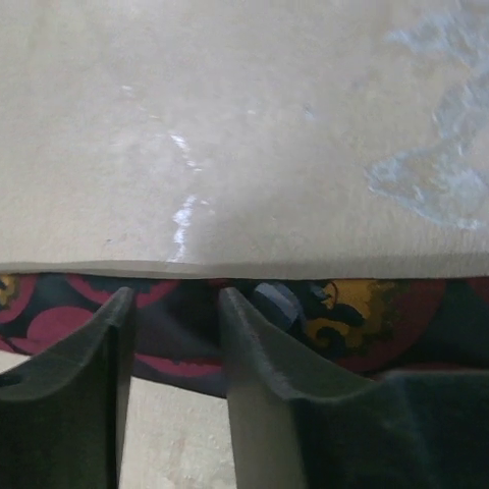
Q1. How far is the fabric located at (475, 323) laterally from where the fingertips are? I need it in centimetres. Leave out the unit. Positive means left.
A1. -8.3

